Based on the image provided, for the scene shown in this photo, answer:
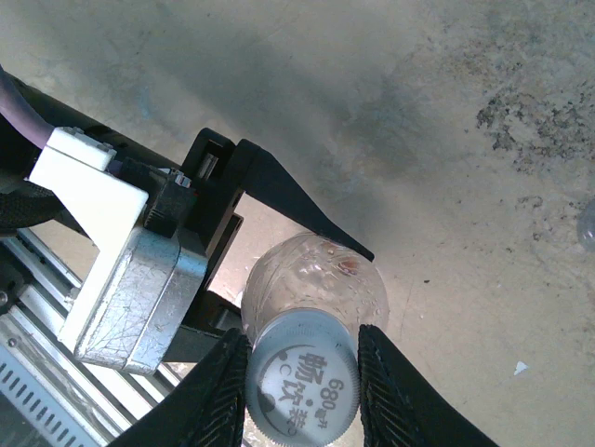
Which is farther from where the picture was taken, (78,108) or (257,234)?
(78,108)

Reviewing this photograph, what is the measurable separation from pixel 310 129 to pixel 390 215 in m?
0.11

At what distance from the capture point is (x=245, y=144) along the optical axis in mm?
161

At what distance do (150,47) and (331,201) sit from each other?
9.61 inches

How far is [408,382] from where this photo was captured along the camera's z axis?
0.06 meters

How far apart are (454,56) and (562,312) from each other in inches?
9.95

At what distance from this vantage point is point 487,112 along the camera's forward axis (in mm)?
331

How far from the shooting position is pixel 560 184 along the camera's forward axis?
0.32 m

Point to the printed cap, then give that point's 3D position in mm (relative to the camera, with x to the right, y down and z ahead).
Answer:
(305, 377), at (2, 38, 88)

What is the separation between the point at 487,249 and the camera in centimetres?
33.2

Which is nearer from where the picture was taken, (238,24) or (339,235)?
(339,235)

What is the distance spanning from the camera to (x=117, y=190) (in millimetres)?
102

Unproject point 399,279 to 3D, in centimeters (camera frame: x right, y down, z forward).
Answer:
(9.5, 5.5, 34.2)

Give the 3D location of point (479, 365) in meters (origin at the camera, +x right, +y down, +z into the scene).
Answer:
(0.168, 0.133, 0.333)

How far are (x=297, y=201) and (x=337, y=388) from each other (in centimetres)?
9.7

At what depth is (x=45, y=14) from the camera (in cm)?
38.4

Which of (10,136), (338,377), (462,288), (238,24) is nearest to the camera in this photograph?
(338,377)

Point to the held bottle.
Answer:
[315,279]

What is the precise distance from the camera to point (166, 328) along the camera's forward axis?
107 millimetres
